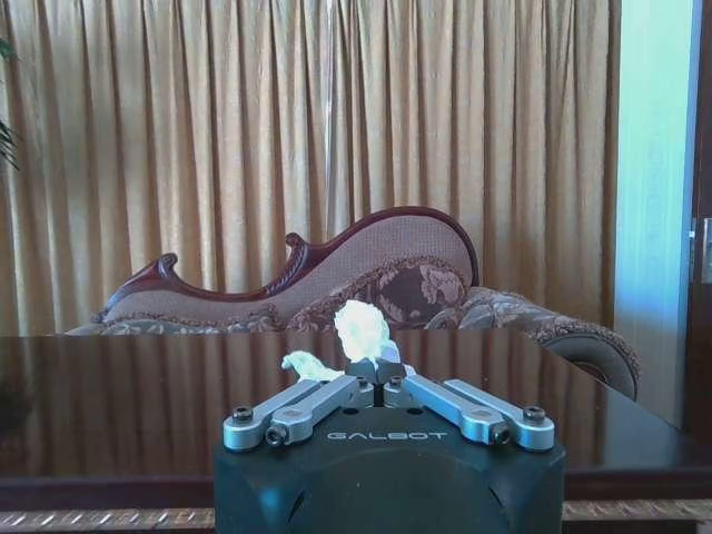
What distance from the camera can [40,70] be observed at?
2350mm

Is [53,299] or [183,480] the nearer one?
[183,480]

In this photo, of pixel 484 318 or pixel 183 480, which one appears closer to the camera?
pixel 183 480

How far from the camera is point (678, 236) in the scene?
5.464ft

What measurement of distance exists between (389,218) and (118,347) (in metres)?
1.391

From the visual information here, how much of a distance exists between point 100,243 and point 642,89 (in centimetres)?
282.6

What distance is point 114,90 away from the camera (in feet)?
7.790

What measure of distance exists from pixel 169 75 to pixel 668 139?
241.6 centimetres

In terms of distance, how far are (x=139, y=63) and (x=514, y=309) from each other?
2.320m

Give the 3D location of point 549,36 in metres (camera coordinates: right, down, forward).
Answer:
(1.112, -1.313, 2.417)

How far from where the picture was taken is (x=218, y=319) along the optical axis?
1787 millimetres

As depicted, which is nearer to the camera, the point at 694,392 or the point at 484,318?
the point at 484,318

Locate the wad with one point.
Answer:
(362, 327)

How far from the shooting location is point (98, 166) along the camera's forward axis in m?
2.411

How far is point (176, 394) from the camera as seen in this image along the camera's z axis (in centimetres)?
48.9

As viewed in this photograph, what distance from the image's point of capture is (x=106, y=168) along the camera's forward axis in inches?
95.05

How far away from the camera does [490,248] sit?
2.504m

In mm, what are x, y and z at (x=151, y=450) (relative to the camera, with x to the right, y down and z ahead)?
(-170, 154, 370)
